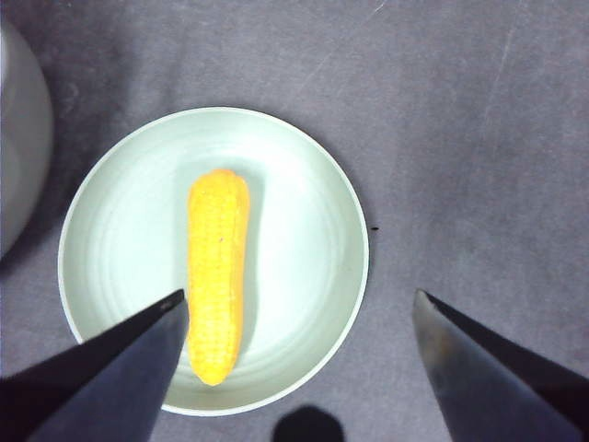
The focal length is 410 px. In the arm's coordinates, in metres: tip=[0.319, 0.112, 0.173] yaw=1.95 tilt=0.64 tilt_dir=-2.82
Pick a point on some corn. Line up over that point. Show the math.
Corn: at (219, 195)
Spot straight below the gripper: (289, 317)
Offset right in the picture ≈ -0.047 m
Offset up in the picture ≈ 0.073 m
Picture right, in the arm's axes = (cos(yaw), sin(yaw)) = (cos(1.95), sin(1.95)) = (-0.370, 0.929)
Picture up, in the arm's axes = (-sin(yaw), cos(yaw)) = (-0.929, -0.370)
Move = offset right × picture right + offset up × picture up = -0.047 × (-0.370, 0.929) + 0.073 × (-0.929, -0.370) = (-0.050, -0.071) m
Goal = tip + move = (0.319, 0.112) + (-0.050, -0.071) = (0.269, 0.041) m
Length of the move = √((-0.050)² + (-0.071)²) = 0.087 m
Lined up already (within 0.02 m)? 0.087 ≥ 0.02, so no
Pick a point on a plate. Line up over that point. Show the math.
Plate: at (121, 260)
Spot straight below the gripper: (289, 317)
Offset right in the picture ≈ -0.117 m
Offset up in the picture ≈ 0.037 m
Picture right, in the arm's axes = (cos(yaw), sin(yaw)) = (cos(1.95), sin(1.95)) = (-0.370, 0.929)
Picture up, in the arm's axes = (-sin(yaw), cos(yaw)) = (-0.929, -0.370)
Move = offset right × picture right + offset up × picture up = -0.117 × (-0.370, 0.929) + 0.037 × (-0.929, -0.370) = (0.009, -0.122) m
Goal = tip + move = (0.319, 0.112) + (0.009, -0.122) = (0.328, -0.010) m
Length of the move = √(0.009² + (-0.122)²) = 0.122 m
Lined up already (within 0.02 m)? 0.122 ≥ 0.02, so no
